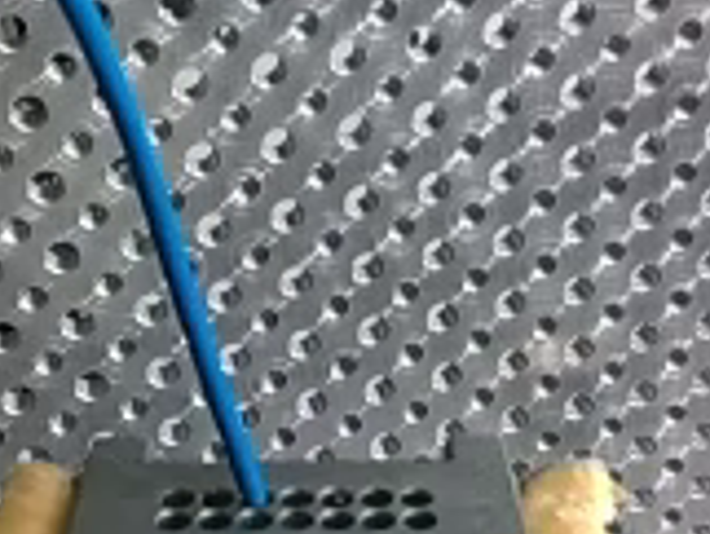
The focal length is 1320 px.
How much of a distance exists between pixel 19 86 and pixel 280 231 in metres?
0.077

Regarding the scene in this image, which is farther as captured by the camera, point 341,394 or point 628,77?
point 341,394

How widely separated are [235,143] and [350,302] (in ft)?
0.190

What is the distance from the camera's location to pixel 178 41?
322 mm

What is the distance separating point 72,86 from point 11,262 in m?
0.050

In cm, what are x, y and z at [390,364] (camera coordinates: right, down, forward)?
(1.0, 2.8, 37.7)

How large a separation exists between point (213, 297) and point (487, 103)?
0.088m

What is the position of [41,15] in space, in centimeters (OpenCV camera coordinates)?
(-7.4, -5.9, 31.2)

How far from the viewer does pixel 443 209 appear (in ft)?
1.178

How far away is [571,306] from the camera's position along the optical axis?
38.3 centimetres

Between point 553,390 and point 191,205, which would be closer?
point 191,205

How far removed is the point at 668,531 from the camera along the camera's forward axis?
0.429 m

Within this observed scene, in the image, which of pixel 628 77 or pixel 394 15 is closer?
pixel 394 15

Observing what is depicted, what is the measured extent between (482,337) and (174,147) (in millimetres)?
109

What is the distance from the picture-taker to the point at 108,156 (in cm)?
33.0

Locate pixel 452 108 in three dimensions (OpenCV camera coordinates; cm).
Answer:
(2.5, -4.1, 34.7)

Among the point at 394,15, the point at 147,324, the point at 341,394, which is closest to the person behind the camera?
the point at 394,15

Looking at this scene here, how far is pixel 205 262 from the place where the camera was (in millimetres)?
350

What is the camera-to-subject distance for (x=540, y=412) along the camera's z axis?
39.7cm

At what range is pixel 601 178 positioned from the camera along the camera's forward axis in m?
0.366

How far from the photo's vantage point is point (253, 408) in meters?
0.376

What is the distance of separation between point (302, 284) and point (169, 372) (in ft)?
0.145

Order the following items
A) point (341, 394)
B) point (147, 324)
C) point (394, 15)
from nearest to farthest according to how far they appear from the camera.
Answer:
1. point (394, 15)
2. point (147, 324)
3. point (341, 394)
